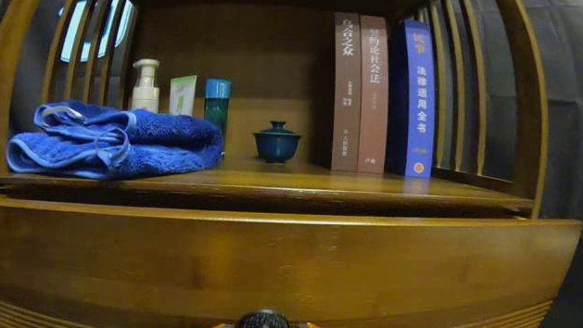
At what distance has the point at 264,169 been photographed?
34.1 cm

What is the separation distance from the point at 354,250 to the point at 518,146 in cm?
25.6

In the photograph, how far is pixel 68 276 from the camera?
0.130 meters

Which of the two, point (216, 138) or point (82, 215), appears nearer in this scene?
point (82, 215)

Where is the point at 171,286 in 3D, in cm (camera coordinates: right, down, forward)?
(-6.3, 7.3, 13.8)

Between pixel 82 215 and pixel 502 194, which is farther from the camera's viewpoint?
pixel 502 194

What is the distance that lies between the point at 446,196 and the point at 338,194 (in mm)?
91

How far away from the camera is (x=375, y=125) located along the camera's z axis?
0.404m

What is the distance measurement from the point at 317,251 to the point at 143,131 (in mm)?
179

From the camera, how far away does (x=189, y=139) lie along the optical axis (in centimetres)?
29.7

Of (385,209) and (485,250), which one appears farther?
(385,209)

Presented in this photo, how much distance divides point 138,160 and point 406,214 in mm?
204

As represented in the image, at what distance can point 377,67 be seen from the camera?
0.398 meters

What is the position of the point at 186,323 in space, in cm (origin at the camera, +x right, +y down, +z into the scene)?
(-5.8, 10.0, 13.8)

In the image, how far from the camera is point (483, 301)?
0.160 m

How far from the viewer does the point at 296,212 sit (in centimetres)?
20.5

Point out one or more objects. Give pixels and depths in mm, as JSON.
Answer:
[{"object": "small pale box", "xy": [183, 94], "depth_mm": 447}, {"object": "countertop", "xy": [262, 186], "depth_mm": 205}, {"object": "small teal lidded cup", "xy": [277, 140], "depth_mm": 439}, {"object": "folded blue towel", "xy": [114, 140], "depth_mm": 208}, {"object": "white pump bottle", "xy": [145, 84], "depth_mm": 431}]

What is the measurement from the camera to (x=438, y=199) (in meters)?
0.214
